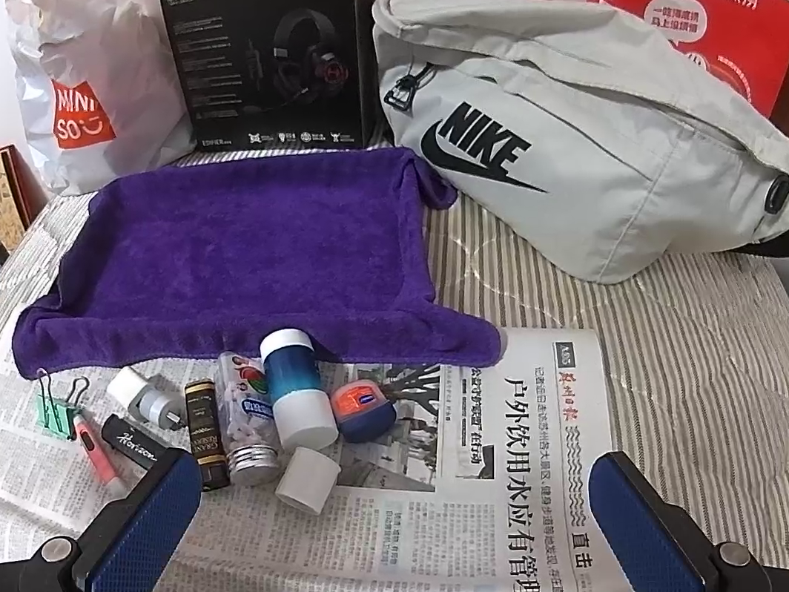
the small white cap located at (305, 485) span across: 2.7cm
